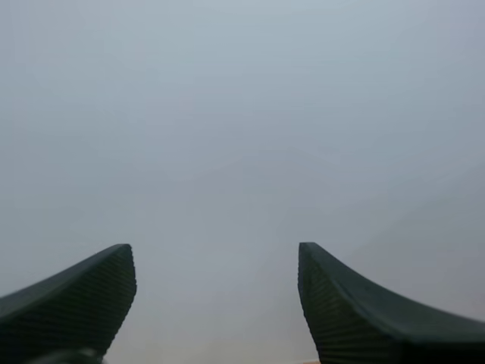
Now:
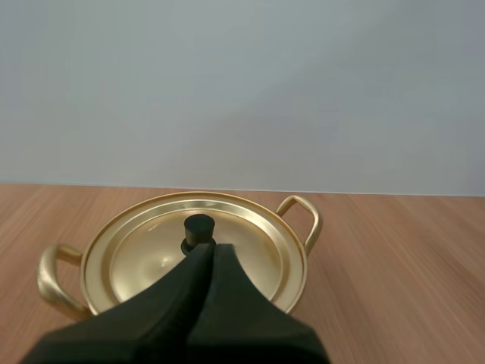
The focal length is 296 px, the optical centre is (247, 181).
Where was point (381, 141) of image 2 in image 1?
hidden
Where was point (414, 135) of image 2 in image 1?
[431, 302]
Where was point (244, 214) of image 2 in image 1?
out of view
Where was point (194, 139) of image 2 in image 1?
[224, 337]
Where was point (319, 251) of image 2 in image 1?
out of view
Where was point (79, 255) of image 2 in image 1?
out of view
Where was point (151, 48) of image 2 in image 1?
[181, 286]
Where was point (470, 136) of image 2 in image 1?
out of view
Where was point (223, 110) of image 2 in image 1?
[247, 314]
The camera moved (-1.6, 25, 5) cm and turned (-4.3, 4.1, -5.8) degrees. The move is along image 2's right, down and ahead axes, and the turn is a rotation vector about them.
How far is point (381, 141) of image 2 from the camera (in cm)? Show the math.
Match in image 1: hidden, so can't triangulate
Estimated depth ≈ 43.7 cm
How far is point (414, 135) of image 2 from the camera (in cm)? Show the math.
Match in image 1: (431, 302)
Lens distortion: small
With the camera's turn undone = (431, 302) rotated by (4.3, -4.1, 5.8) degrees = (387, 288)
Shift in y = 288 - 135 = 153 px
Pixels from centre = 288 - 181 = 107 px
Depth = (focal length * move down - pixels from centre * move ahead) / shift = (296 * 25 - 107 * 5) / 153 = (7400 - 535) / 153 = 6865 / 153 = 44.9 cm
